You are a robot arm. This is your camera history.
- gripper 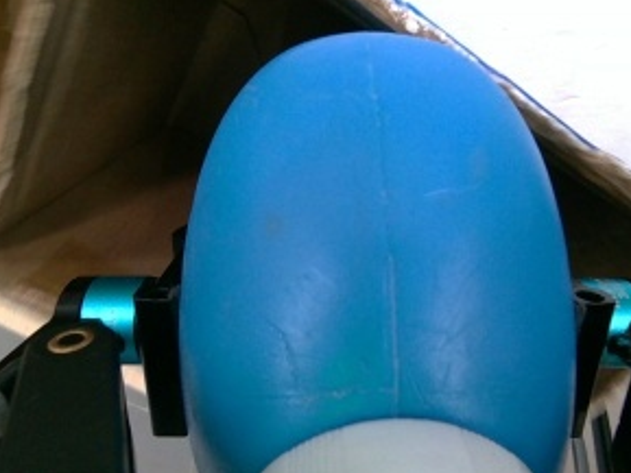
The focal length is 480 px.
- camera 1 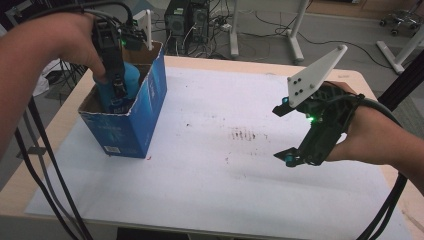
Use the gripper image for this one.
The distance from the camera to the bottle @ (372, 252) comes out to 6.8cm.
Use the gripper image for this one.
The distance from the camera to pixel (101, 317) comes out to 8.3cm.
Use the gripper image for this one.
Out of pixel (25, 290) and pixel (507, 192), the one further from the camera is pixel (25, 290).
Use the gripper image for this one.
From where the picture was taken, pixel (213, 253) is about 7.4cm away.
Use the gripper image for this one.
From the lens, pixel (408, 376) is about 6.4cm away.
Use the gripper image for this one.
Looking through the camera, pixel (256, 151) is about 7.7cm away.
